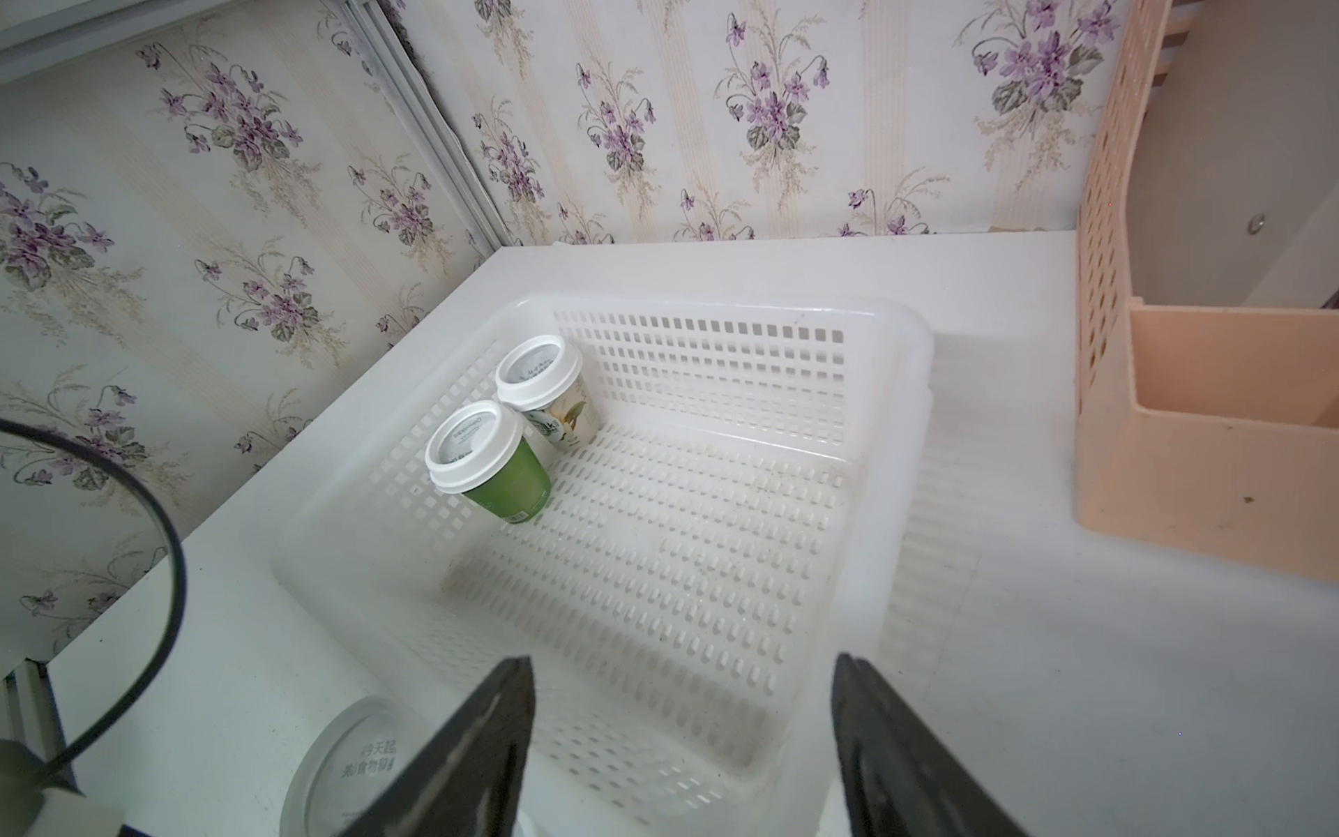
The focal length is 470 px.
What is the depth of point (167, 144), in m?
0.519
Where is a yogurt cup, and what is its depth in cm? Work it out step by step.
Position in the image: (481, 460)
Opposite edges: (435, 431), (550, 484)
Size in pixels = √((550 − 435)² + (484 − 431)²) = 127 px
True size ≈ 9.6 cm
Depth = focal length × true size / size in pixels = 470 × 9.6 / 127 = 35.5 cm
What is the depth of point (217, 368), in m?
0.582
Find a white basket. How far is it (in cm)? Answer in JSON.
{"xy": [694, 577], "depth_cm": 30.8}
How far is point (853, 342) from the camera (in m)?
0.284
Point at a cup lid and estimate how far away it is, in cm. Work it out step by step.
Position in the image: (537, 373)
Opposite edges: (503, 401), (570, 342)
Size in pixels = √((570 − 503)² + (401 − 342)²) = 89 px
True size ≈ 6.8 cm
Depth = focal length × true size / size in pixels = 470 × 6.8 / 89 = 35.9 cm
